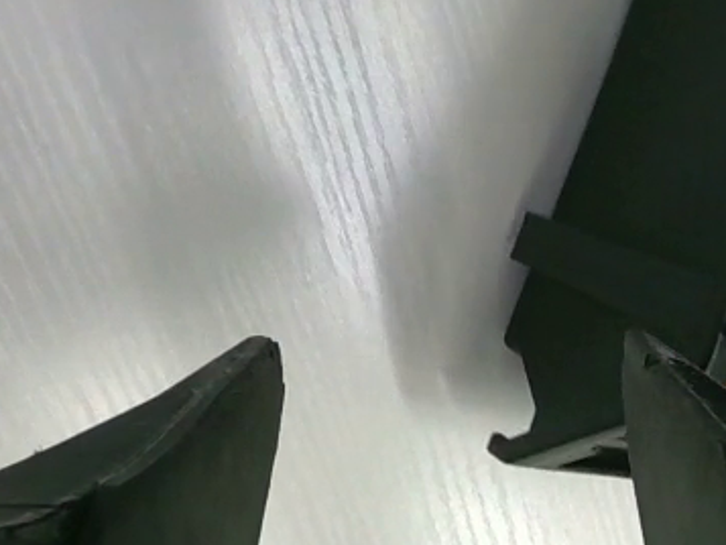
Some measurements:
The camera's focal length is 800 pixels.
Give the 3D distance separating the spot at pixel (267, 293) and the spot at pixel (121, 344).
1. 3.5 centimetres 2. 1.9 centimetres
1
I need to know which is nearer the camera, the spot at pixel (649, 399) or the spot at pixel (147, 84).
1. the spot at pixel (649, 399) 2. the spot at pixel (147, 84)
1
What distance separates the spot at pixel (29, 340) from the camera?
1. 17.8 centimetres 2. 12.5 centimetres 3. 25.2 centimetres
1
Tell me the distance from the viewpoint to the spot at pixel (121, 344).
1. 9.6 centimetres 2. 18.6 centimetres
2
